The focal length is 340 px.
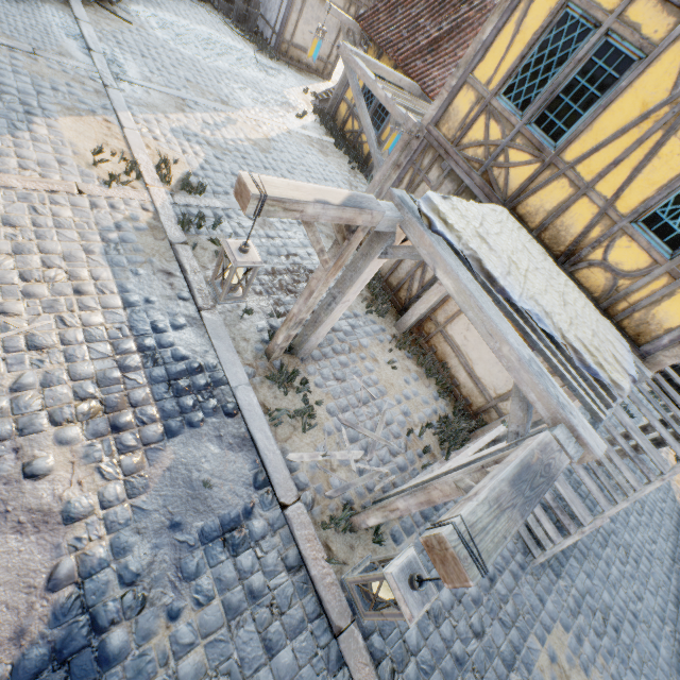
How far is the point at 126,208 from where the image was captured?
18.8ft

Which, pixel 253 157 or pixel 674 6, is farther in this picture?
pixel 253 157

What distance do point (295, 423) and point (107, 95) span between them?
7.98m

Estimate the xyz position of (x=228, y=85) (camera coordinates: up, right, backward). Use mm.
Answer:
(7788, -3398, -10406)

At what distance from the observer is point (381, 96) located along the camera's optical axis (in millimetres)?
7359

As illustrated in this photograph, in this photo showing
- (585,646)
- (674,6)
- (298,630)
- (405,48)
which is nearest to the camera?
(298,630)

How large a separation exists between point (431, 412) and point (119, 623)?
5.30m

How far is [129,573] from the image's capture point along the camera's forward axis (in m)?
3.25

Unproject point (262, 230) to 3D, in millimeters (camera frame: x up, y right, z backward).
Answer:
(2337, -1637, -7227)

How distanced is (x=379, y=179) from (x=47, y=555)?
8.13 meters

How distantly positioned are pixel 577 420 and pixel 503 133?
506cm

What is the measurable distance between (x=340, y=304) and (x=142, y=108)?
695cm

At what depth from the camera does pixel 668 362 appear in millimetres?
4676

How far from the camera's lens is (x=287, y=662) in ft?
11.3

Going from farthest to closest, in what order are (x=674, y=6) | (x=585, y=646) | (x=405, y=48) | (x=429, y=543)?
(x=405, y=48), (x=585, y=646), (x=674, y=6), (x=429, y=543)

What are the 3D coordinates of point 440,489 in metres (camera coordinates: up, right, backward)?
(-1.44, 0.97, -3.29)

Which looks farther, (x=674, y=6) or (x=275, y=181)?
(x=674, y=6)

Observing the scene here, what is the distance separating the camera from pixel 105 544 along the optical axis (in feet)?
10.8

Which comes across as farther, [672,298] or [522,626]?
[522,626]

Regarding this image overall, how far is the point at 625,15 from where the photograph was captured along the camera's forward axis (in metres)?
4.43

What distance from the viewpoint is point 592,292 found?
516cm

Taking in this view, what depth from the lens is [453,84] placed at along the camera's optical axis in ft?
20.4

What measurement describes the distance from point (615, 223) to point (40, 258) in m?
7.93
